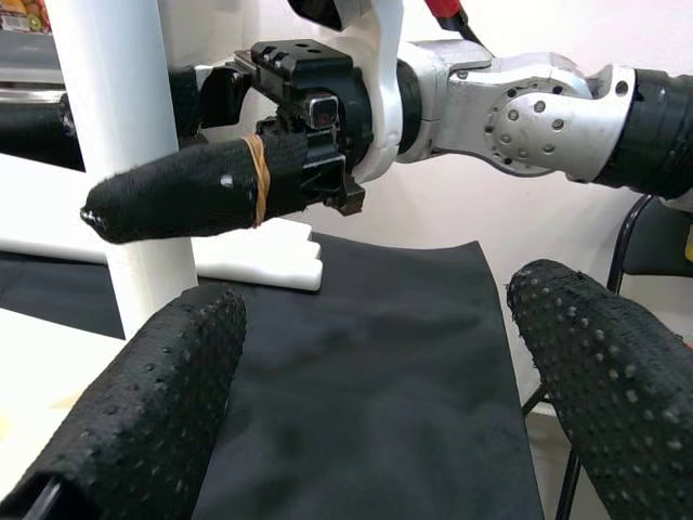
1. I want to know how far point x=475, y=361 is from the camera. I need it in cm.
32.2
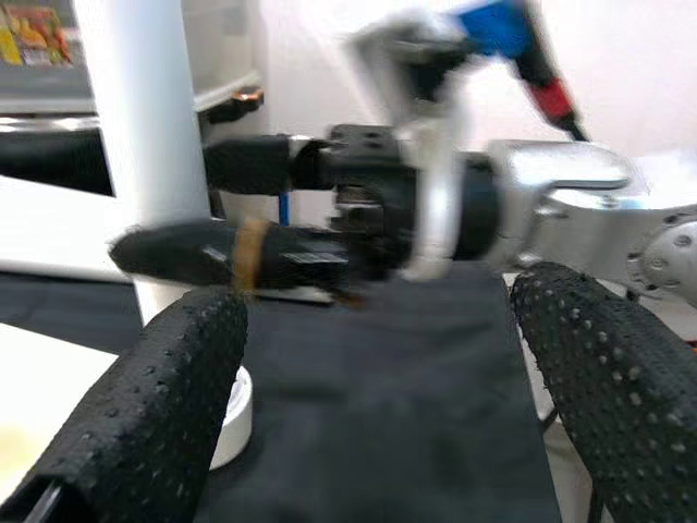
2. I want to know how far point x=660, y=352 is from the camera. I need it in cm.
6.5
